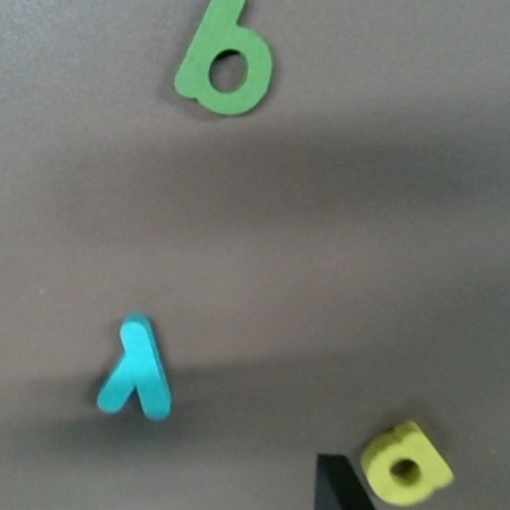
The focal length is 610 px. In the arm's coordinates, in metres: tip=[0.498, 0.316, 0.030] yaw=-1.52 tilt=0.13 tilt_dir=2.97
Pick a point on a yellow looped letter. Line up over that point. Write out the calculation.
Yellow looped letter: pixel (403, 463)
Going straight down, the gripper lands at: (149, 407)
Offset right in the image ≈ 0.087 m
Offset up in the image ≈ -0.026 m
Image right, in the arm's axes = (cos(yaw), sin(yaw)) = (cos(-1.52), sin(-1.52)) = (0.051, -0.999)
Image up, in the arm's axes = (-sin(yaw), cos(yaw)) = (0.999, 0.051)
Move = offset right * image right + offset up * image up = 0.087 * (0.051, -0.999) + (-0.026) * (0.999, 0.051) = (-0.022, -0.088) m
Target = tip + move = (0.498, 0.316) + (-0.022, -0.088) = (0.476, 0.228) m
Length of the move = sqrt((-0.022)^2 + (-0.088)^2) = 0.091 m
Lined up to begin with (within 0.02 m)? 0.091 >= 0.02, so no
